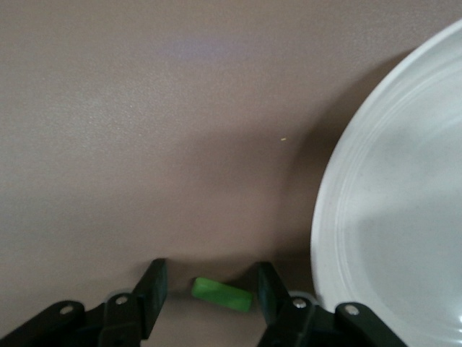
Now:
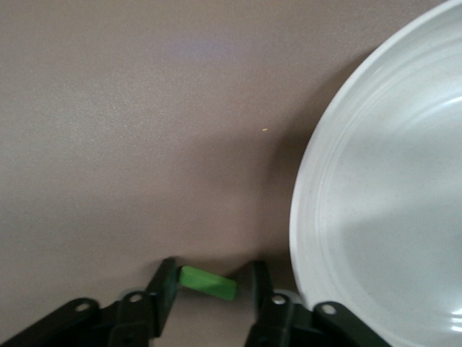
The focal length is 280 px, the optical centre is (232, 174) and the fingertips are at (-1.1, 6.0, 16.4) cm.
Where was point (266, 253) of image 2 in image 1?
[277, 254]
